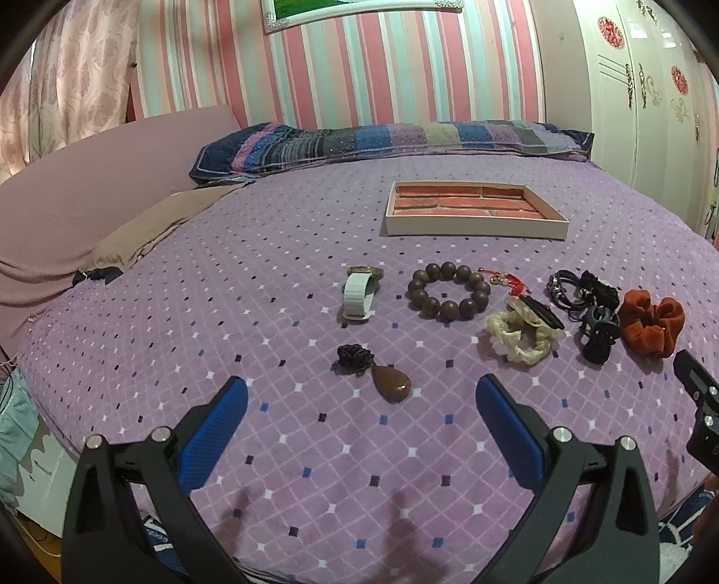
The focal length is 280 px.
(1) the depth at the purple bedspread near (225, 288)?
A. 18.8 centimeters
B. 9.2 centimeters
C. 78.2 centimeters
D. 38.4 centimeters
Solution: D
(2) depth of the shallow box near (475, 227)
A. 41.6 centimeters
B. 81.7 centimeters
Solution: A
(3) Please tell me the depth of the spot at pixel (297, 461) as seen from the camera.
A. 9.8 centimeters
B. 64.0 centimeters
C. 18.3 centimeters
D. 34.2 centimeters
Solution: C
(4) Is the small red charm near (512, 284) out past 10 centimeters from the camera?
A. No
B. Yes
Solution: B
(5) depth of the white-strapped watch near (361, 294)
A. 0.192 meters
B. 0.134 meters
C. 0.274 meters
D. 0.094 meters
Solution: C
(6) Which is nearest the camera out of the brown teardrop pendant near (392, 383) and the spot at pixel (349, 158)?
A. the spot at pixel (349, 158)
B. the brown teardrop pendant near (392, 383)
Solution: B
